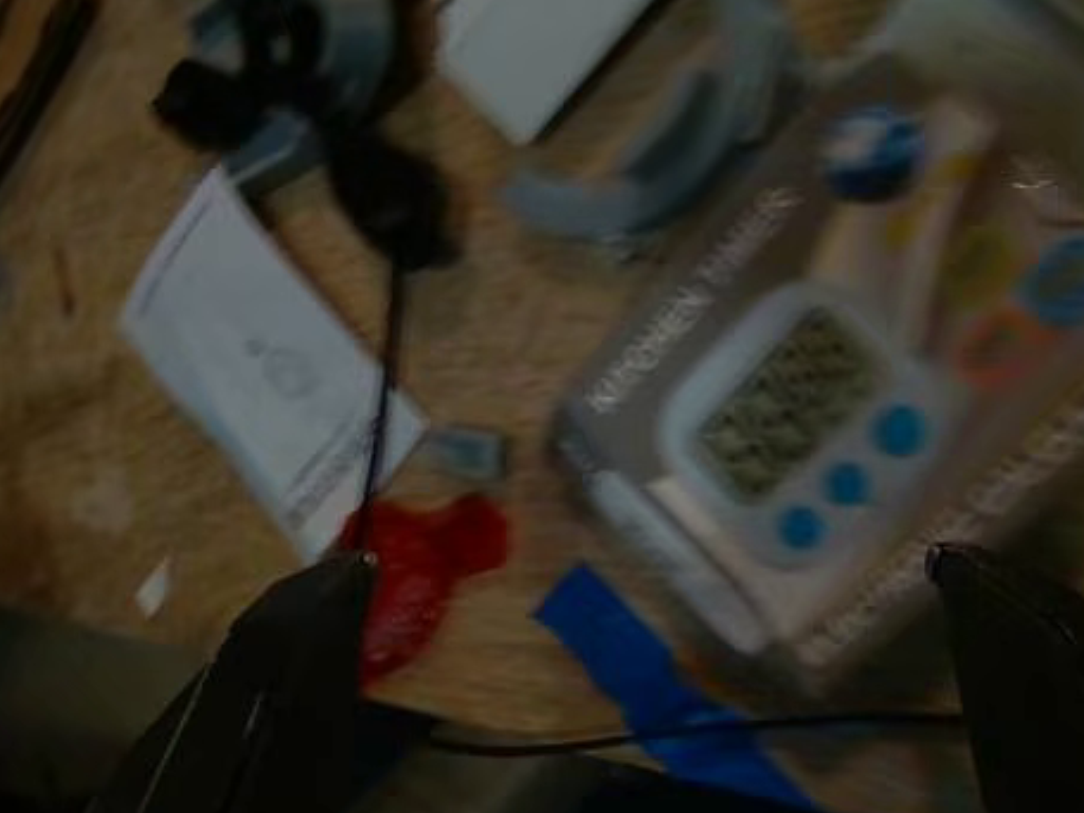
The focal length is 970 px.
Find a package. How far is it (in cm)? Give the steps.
Position in the image: (902, 324)
Opposite edges: (656, 564), (1062, 176)
Span in the image = √((1062 - 656)² + (564 - 176)²) = 562 px
Real span ≈ 7.8 cm
Depth = focal length · real span / span in the image = 970 · 7.8 / 562 = 13.5 cm
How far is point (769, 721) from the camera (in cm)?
15.7
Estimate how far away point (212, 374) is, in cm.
23.6
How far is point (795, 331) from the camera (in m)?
0.138
